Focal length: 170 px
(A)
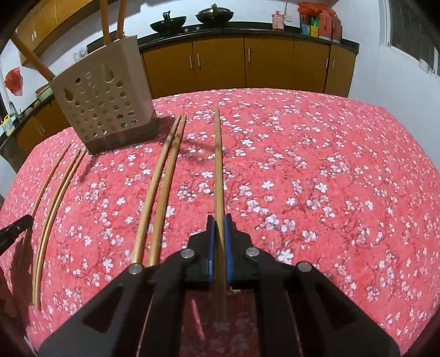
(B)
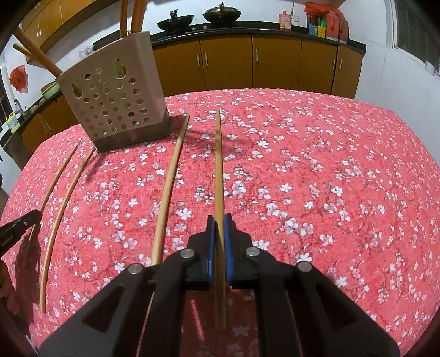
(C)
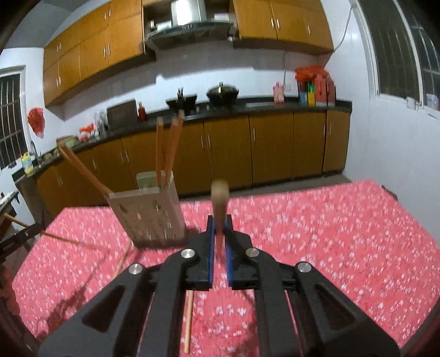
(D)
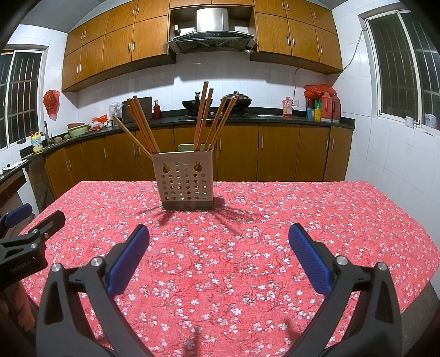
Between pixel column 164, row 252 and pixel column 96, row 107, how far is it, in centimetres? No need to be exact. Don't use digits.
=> two hundred forty-nine centimetres
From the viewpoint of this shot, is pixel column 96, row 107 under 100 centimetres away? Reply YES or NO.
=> NO
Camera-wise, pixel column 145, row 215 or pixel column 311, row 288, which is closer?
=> pixel column 311, row 288
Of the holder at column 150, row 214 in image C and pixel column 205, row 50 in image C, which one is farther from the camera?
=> pixel column 205, row 50 in image C
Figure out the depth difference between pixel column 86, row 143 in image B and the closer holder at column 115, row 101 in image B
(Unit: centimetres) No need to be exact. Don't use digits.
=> eight centimetres
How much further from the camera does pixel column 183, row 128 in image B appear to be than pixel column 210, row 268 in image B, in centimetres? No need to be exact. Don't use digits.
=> fifteen centimetres
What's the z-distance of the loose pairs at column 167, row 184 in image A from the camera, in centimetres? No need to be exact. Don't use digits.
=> sixteen centimetres
